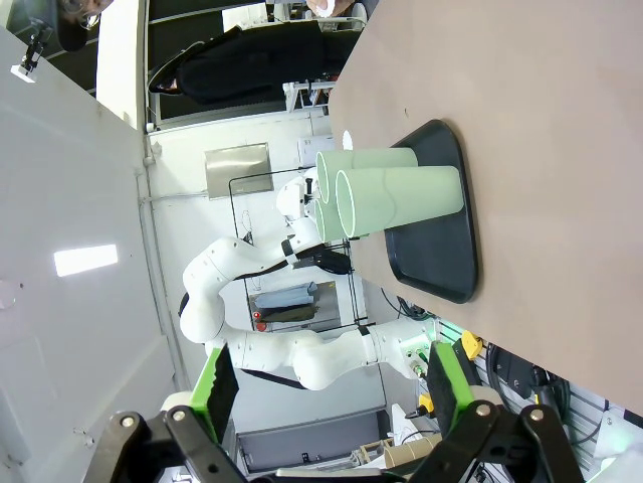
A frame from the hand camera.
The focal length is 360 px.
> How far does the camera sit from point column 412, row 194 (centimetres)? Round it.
43 cm
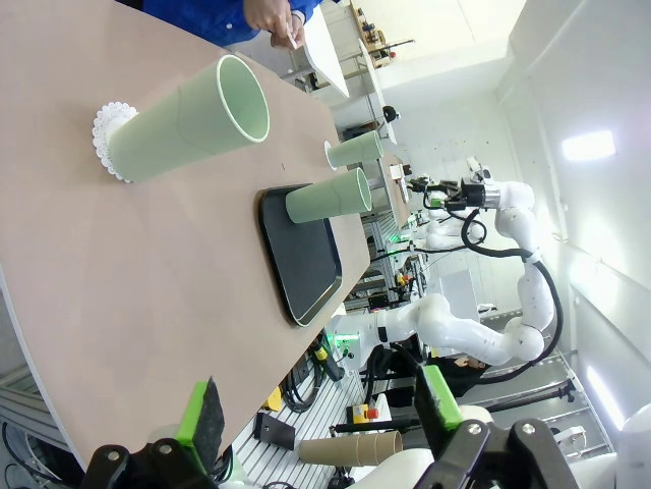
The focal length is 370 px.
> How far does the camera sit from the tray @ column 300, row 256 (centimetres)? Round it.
74 cm
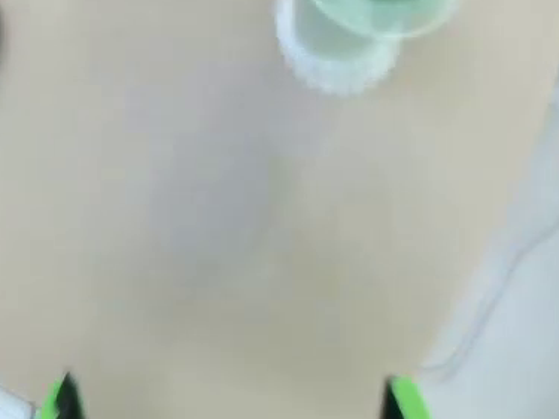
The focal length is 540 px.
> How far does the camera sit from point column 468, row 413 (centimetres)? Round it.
137 cm
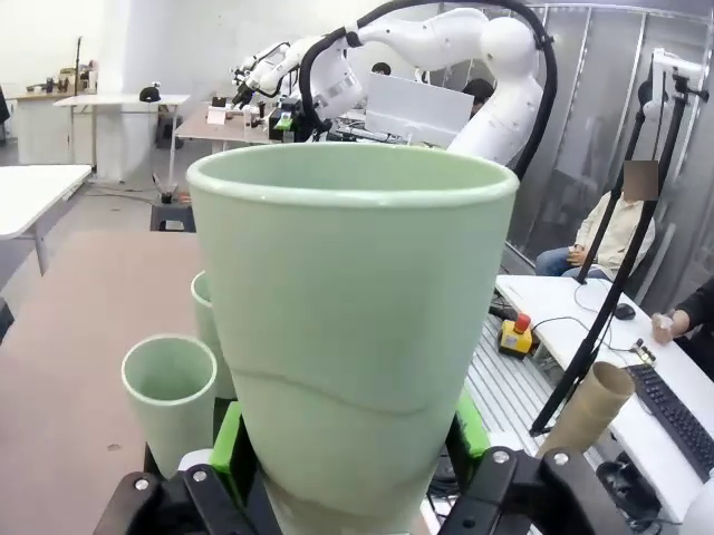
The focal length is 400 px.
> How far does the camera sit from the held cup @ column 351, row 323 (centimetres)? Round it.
7 cm
